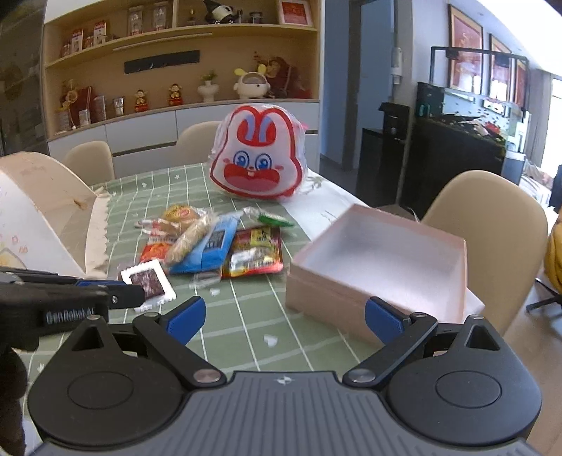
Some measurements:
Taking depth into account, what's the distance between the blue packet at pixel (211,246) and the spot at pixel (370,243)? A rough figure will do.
About 26 centimeters apart.

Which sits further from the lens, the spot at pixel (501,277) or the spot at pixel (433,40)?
The farther one is the spot at pixel (433,40).

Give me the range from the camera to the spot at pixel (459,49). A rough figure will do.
Estimated at 145 centimeters.

